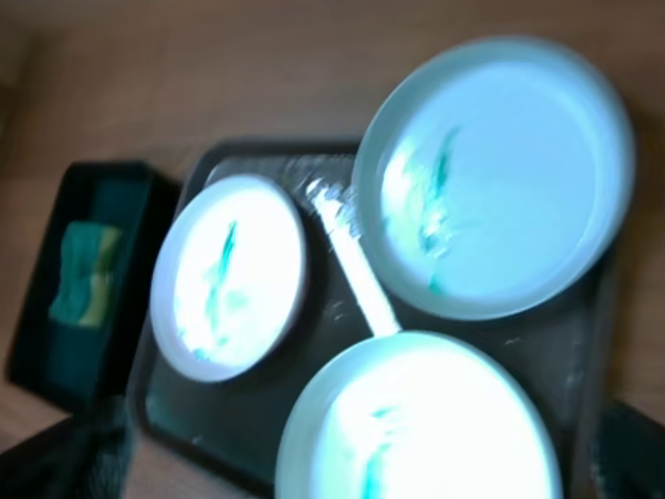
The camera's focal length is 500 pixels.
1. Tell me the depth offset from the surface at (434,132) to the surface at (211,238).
The surface at (211,238) sits deeper in the scene than the surface at (434,132), by 0.132 metres.
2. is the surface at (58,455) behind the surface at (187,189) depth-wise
No.
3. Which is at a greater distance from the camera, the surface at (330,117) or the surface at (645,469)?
When the surface at (330,117) and the surface at (645,469) are compared by camera distance, the farther is the surface at (330,117).
